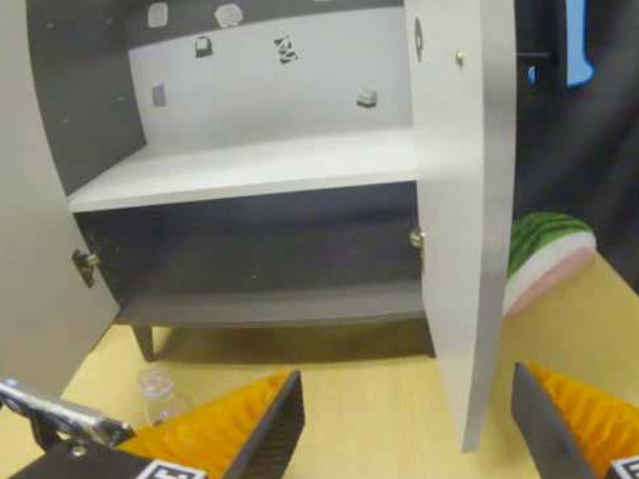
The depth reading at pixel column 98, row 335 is 54 centimetres.
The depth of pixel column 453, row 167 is 23 centimetres.
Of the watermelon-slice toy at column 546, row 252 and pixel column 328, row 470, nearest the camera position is pixel column 328, row 470.
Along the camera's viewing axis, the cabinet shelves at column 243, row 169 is 49 centimetres out.
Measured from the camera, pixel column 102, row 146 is 59 centimetres away.
